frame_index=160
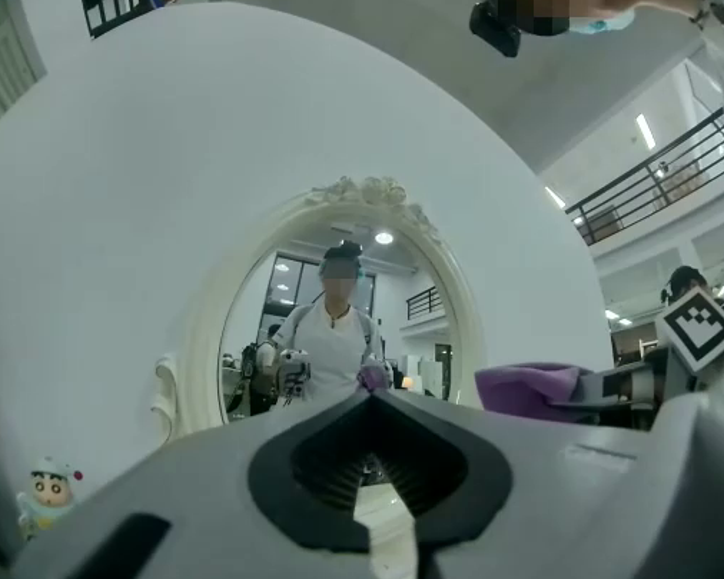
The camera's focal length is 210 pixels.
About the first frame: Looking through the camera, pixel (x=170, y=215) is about 29.3 cm away.
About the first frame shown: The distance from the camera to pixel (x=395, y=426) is 6.9 cm.
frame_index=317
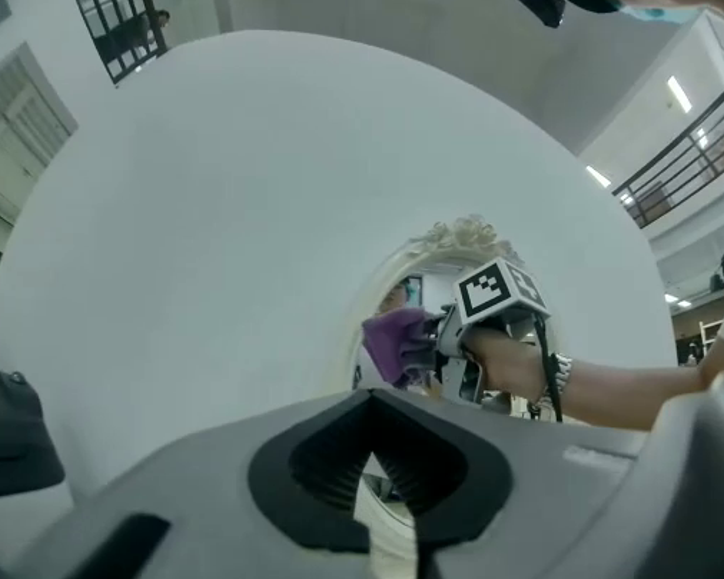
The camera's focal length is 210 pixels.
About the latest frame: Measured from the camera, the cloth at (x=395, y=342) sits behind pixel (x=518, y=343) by 13.5 cm.
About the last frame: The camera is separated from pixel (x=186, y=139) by 46.3 cm.
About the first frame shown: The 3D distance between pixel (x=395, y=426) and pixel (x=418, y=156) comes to 70.4 cm.
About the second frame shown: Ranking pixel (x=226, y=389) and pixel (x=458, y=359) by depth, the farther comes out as pixel (x=226, y=389).
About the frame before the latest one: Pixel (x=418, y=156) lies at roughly 58.4 cm from the camera.
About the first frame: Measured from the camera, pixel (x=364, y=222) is 46.8 cm away.
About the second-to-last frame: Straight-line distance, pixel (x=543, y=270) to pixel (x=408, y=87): 103.2 cm.
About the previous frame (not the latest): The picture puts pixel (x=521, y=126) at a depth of 306.3 cm.
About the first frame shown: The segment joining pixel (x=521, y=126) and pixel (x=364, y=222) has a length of 510.4 cm.
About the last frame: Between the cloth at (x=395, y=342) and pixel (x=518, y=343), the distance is 17.9 cm.
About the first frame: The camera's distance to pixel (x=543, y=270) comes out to 67.9 cm.
